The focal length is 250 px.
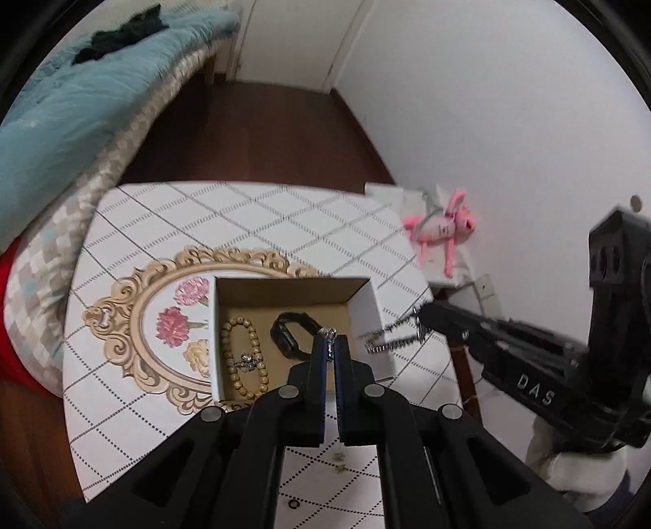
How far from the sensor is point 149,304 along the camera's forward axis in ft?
0.808

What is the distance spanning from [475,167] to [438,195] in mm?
201

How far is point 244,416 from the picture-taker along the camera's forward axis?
2.73 inches

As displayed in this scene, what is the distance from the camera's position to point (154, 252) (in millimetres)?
276

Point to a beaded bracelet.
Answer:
(240,358)

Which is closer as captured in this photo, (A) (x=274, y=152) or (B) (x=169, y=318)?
(B) (x=169, y=318)

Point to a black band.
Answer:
[291, 332]

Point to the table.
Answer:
(122, 407)

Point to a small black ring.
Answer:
[293, 503]

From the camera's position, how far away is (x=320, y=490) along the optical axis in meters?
0.209

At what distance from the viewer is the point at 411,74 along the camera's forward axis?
0.936 metres

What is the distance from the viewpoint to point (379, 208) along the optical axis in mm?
471

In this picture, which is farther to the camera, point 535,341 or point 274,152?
point 274,152

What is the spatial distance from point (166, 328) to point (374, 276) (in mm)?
302

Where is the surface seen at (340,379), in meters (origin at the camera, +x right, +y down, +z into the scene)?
(0.005, 0.037, 0.085)

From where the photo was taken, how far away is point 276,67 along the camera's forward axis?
148.8 centimetres

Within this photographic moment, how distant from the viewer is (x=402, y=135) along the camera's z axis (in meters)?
1.102

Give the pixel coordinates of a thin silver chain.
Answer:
(328, 335)

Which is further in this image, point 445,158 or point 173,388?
point 445,158

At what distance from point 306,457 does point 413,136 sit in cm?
128.0

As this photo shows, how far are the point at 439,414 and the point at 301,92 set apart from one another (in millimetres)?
2265

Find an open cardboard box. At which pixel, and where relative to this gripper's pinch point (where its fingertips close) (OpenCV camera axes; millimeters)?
(362,303), offset (43, -2, 171)

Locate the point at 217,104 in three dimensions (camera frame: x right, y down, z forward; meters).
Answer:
(-0.721, -1.125, 1.230)
